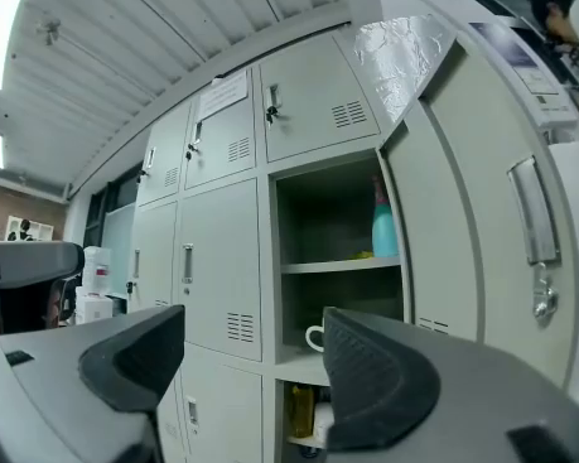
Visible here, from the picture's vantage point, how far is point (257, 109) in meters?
0.481

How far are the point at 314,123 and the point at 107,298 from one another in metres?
2.032

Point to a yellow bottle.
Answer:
[299, 413]

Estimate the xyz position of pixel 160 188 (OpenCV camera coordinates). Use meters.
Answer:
(-0.464, -0.154, 0.578)

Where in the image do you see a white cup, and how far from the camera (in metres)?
(309,334), 0.407 metres

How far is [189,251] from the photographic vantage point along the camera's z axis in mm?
478

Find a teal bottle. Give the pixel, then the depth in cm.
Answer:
[384,234], 45.2 cm

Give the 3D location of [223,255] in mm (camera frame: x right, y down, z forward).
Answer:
(-156, 60, 440)

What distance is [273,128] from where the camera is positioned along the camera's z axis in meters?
0.454

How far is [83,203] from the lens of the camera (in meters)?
2.454

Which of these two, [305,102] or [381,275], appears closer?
[305,102]

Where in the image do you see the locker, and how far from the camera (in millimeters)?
(278, 274), 408 millimeters

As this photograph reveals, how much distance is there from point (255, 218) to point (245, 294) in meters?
0.172

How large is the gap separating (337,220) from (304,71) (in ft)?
1.754

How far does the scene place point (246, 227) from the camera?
0.431 meters

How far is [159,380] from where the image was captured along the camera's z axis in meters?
0.059

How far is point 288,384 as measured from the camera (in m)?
0.374

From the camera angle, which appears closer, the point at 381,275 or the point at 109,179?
the point at 381,275

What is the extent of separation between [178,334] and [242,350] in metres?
0.378

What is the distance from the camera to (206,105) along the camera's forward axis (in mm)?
568

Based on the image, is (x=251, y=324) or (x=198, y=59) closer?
(x=251, y=324)
